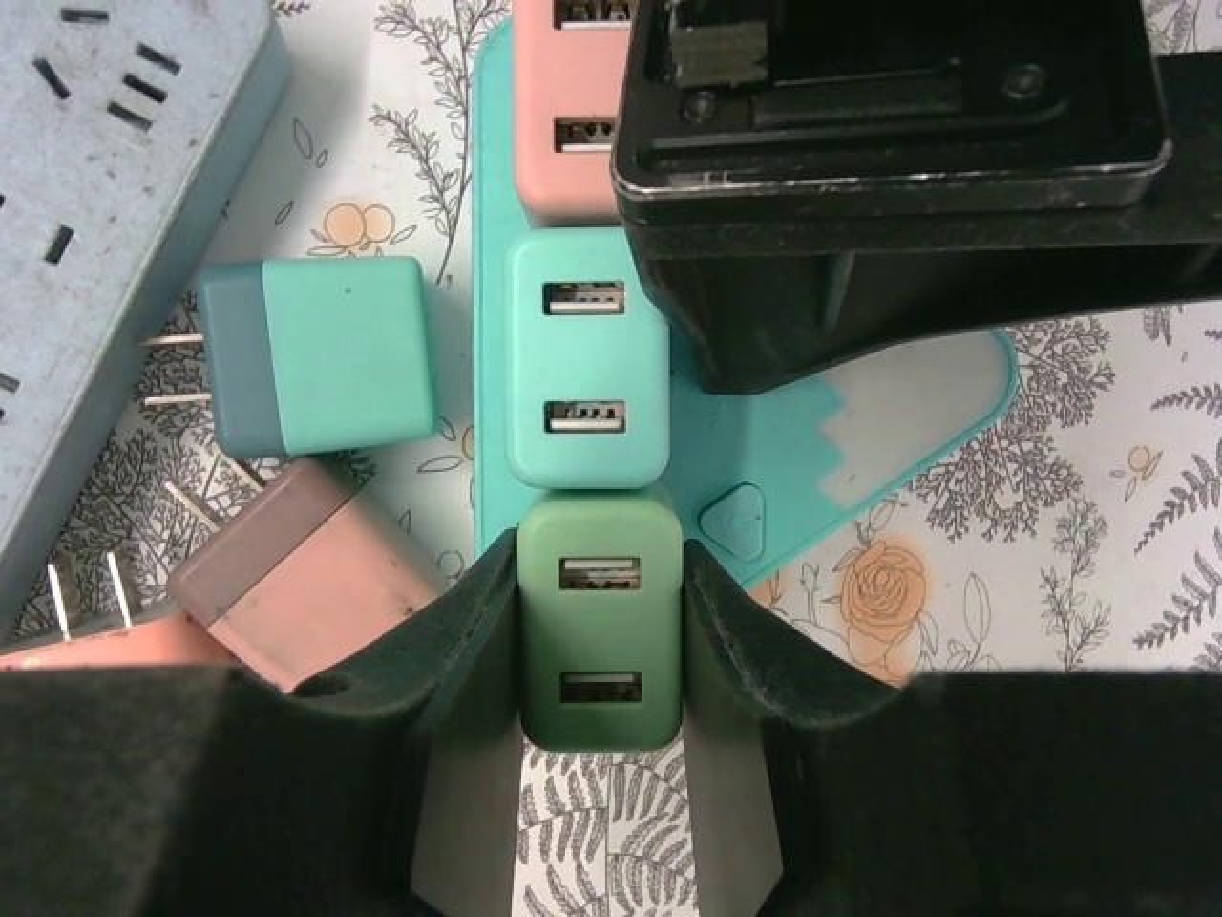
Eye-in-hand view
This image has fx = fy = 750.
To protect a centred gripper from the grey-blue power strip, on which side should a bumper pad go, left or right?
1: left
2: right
1
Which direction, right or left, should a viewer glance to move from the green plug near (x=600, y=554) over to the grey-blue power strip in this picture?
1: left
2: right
1
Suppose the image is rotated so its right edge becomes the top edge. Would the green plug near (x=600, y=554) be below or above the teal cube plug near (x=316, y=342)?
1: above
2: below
1
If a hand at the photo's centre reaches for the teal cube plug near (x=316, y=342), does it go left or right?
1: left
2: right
1
